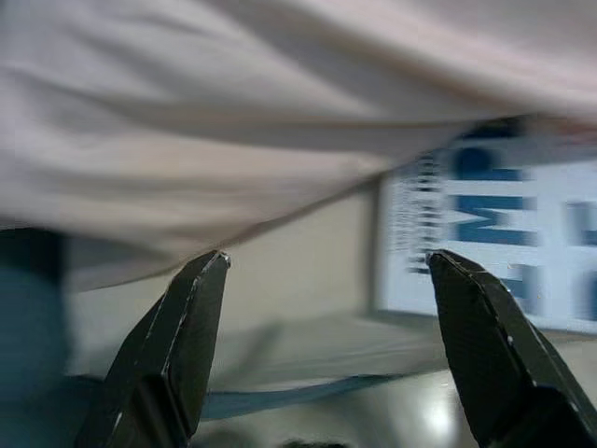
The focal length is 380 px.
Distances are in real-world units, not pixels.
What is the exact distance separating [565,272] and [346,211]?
0.125 metres

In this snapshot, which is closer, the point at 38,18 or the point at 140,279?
the point at 38,18

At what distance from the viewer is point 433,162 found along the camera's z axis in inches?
9.30

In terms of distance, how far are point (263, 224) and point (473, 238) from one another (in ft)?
0.413

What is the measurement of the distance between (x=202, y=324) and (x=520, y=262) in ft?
0.627

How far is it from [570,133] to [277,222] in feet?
0.596

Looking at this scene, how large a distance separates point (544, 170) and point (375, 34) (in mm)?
136

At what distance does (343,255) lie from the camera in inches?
8.98

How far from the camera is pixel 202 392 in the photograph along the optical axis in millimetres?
85

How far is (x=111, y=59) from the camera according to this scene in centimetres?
15.4

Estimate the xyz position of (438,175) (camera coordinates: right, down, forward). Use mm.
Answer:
(84, -30, 233)

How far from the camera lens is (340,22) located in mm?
164

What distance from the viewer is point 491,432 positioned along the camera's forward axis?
0.075 metres

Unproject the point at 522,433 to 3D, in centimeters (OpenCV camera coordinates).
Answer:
(4.1, 3.9, 7.0)

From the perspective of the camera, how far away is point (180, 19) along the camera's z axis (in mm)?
155

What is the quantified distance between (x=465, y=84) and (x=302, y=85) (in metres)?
0.082

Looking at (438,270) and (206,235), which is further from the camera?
(206,235)

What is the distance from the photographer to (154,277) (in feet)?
0.775

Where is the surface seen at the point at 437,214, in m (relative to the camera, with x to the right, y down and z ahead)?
(0.081, -0.005, 0.225)

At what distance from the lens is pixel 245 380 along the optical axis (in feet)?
0.854

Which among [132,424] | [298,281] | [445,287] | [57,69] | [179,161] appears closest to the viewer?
[132,424]

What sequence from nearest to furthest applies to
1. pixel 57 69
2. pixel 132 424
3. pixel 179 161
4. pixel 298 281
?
pixel 132 424 → pixel 57 69 → pixel 179 161 → pixel 298 281

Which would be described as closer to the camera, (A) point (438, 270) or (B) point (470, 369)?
(B) point (470, 369)
